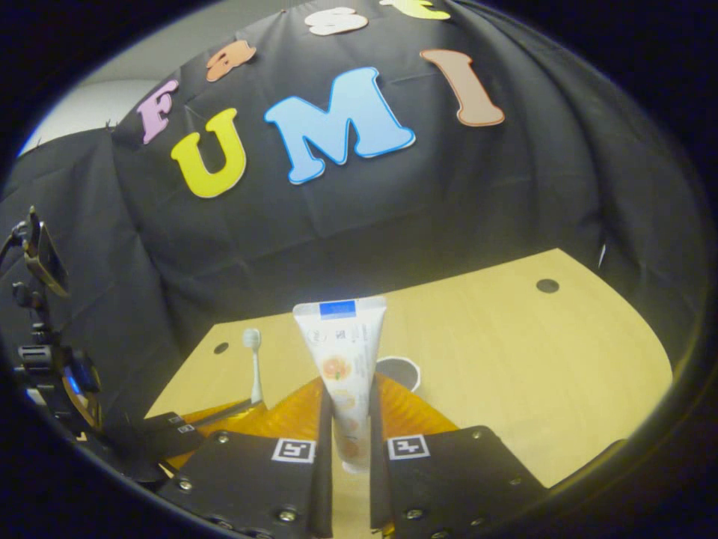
Of the toothpaste seen at 345,359 and point 221,257, the camera is closer to the toothpaste seen at 345,359.
The scene depth at point 245,199 is 25.3 inches.
The range from the camera to point 307,200 is 24.4 inches.
In this image, point 232,392 is behind point 520,417 by roughly 7.3 inches.
Point 185,147 has a depth from the camera of 22.4 inches.
In camera coordinates, point 216,361 has a depth of 19.5 inches.
The distance from the toothpaste seen at 345,359 to point 307,200 is 23.1 inches.
